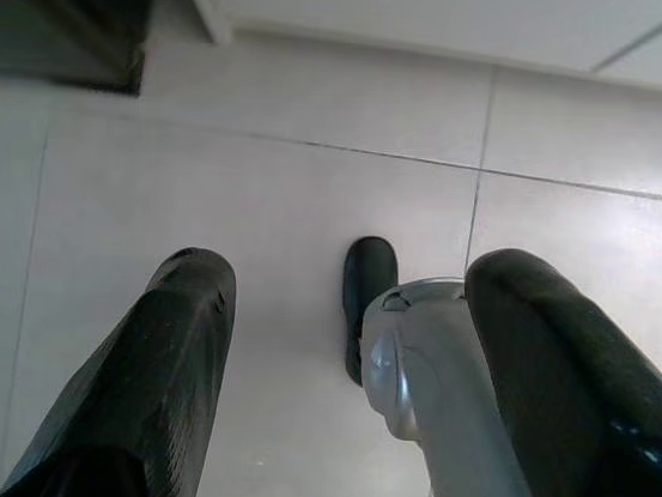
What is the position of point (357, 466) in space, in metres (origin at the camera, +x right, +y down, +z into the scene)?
(0.035, 0.291, 0.649)

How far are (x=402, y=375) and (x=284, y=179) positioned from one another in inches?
16.39

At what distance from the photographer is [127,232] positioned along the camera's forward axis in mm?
639

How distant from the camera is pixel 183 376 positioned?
0.211 feet

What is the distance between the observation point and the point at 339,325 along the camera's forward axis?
25.27 inches

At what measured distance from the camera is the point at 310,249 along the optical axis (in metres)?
0.641

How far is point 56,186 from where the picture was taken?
0.638 metres

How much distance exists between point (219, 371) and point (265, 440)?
600 mm

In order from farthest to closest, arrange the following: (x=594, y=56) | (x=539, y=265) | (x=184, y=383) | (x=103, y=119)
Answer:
1. (x=103, y=119)
2. (x=594, y=56)
3. (x=539, y=265)
4. (x=184, y=383)

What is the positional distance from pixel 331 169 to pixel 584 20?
319mm

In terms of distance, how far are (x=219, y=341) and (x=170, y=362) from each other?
23 millimetres

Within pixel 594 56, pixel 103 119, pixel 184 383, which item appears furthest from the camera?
pixel 103 119

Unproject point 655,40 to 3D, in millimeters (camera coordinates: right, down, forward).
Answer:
(313, -201, 477)

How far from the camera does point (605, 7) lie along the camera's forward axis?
43.4 centimetres

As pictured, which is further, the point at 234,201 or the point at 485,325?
the point at 234,201

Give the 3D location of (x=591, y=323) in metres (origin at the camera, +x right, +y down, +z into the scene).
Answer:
(0.037, 0.011, 0.070)

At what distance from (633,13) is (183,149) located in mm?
509

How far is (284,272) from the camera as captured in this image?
639 mm

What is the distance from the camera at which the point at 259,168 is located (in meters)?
0.640

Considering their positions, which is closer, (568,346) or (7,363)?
(568,346)

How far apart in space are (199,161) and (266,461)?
0.407 metres

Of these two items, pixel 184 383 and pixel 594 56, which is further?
pixel 594 56

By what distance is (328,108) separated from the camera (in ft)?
2.112
